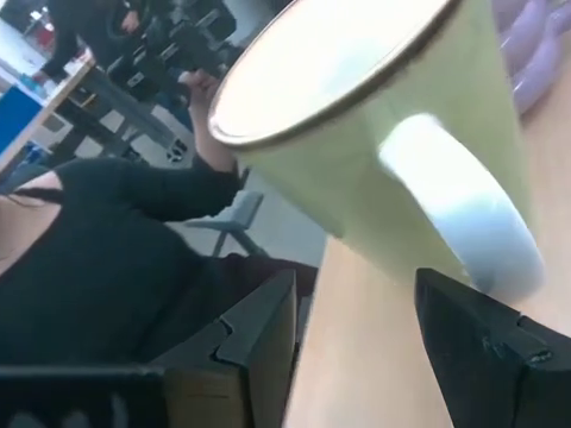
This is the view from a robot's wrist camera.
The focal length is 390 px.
* **depth reading for the dark sleeve at (155, 189):** 78.0 centimeters
* **depth reading for the surface at (384, 360):** 17.1 centimeters
* **depth reading for the surface at (233, 316):** 7.6 centimeters
* **depth reading for the surface at (36, 56):** 370.5 centimeters
* **depth reading for the surface at (227, 290):** 80.0 centimeters
* **depth reading for the surface at (44, 86):** 283.6 centimeters
